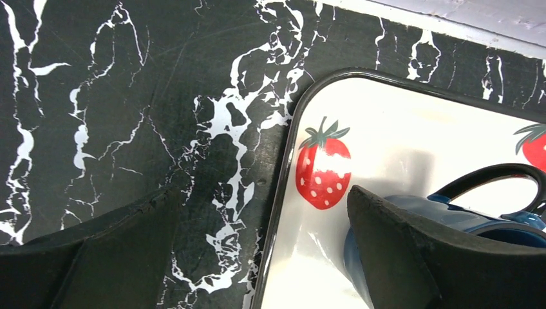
Query: Was the camera aimed too far right to have the navy blue cup at pixel (518,228) centred? Return JSON.
Result: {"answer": "no"}
Query: If something struck the navy blue cup at pixel (518,228) on its left as seen in the photo, would the navy blue cup at pixel (518,228) move toward the edge or the middle of the frame? Return JSON.
Result: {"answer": "the edge"}
Query: To move the white strawberry-print tray at pixel (387,135) to the centre of the picture, should it be slid right or left? Return JSON.
Result: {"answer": "left"}
Query: To set a cup down right next to the white strawberry-print tray at pixel (387,135), which side of the image should it go on, left or right? Return JSON.
Result: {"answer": "right"}
